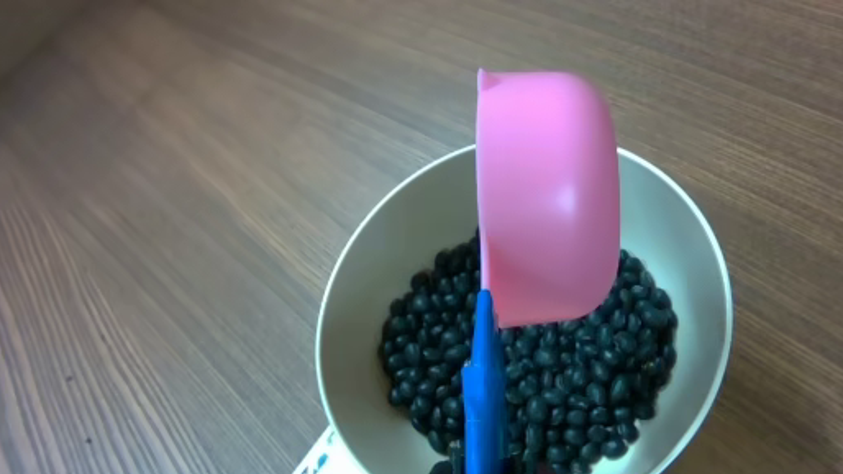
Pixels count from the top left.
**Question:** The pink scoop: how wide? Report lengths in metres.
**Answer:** Around 0.035 m, I'd say.

